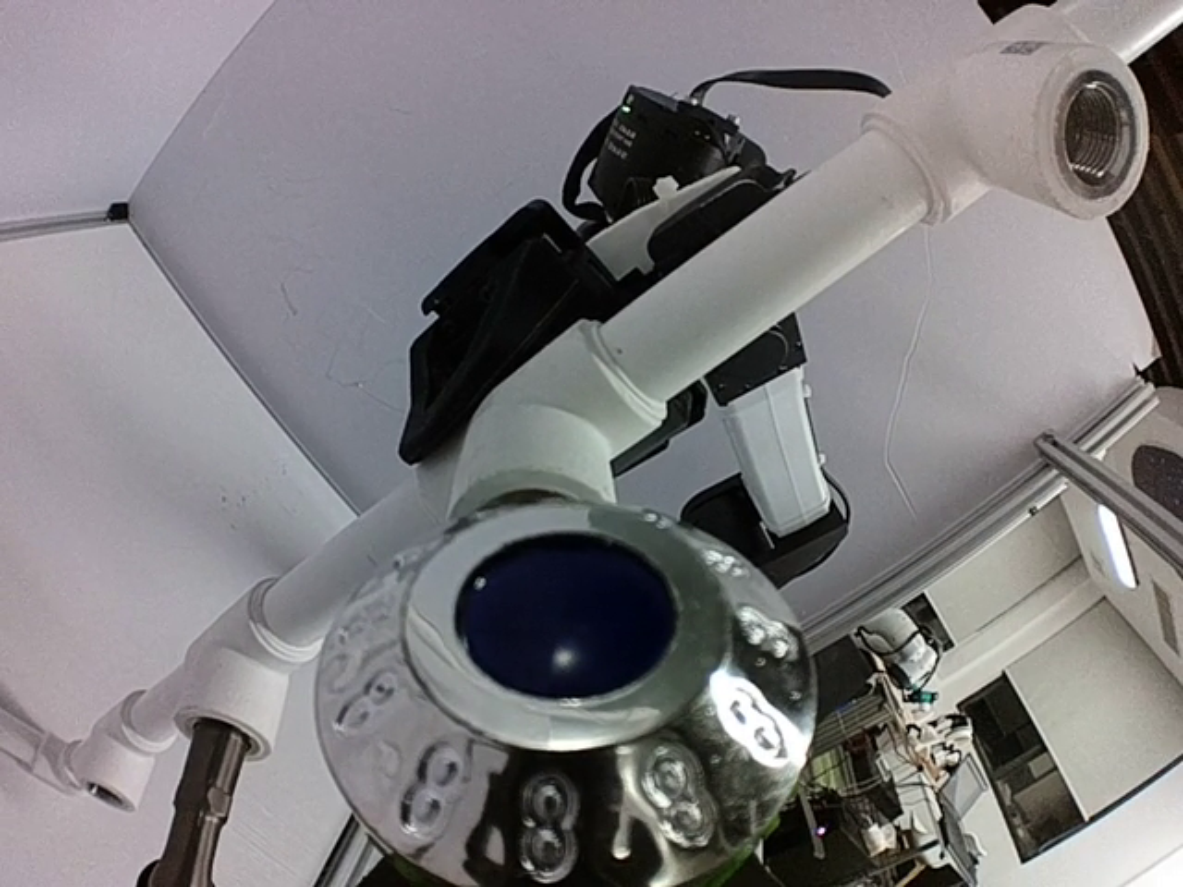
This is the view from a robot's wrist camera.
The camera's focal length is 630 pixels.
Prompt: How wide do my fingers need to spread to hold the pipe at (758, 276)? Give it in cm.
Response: I'd estimate 2.7 cm.

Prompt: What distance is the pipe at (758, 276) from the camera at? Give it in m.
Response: 0.154 m or so.

